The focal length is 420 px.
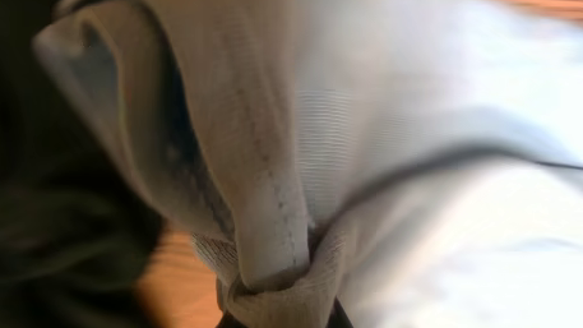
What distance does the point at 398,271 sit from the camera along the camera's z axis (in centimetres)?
21.4

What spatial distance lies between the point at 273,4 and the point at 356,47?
39mm

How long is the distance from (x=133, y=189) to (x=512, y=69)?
0.179 meters

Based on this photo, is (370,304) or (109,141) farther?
(370,304)

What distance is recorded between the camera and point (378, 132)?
0.620 feet

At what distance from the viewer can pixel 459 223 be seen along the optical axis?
19.8 cm

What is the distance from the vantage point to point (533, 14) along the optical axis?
0.522 ft

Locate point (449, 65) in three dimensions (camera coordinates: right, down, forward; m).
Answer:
(0.067, -0.042, 0.174)

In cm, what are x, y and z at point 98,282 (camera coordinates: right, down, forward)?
(-10.3, 6.3, 22.2)

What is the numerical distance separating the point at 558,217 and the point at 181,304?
0.670 ft

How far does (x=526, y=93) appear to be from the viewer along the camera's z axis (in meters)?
0.172

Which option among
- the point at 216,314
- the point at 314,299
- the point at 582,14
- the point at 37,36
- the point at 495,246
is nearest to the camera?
the point at 314,299

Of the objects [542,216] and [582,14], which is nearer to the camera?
[582,14]

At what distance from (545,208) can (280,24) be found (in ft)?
0.475

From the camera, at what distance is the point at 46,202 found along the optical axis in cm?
19.8

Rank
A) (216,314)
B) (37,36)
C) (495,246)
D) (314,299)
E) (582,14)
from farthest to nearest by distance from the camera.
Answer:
(216,314) > (495,246) > (37,36) > (582,14) > (314,299)

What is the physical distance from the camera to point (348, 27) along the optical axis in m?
0.172

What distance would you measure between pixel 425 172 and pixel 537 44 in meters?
0.071

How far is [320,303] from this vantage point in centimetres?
7.9

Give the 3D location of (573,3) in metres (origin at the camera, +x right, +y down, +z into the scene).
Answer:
(0.108, -0.062, 0.155)

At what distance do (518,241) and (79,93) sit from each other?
21.6 cm

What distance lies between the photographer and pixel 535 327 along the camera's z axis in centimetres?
22.2
